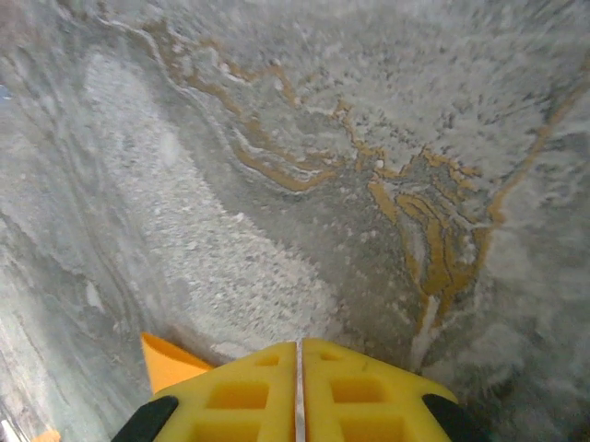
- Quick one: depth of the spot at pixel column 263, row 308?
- 4.4 in
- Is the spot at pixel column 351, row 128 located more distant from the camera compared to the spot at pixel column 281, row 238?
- no
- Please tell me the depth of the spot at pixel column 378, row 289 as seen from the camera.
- 3.3 in
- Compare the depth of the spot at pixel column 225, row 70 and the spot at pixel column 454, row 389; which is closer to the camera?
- the spot at pixel column 454, row 389
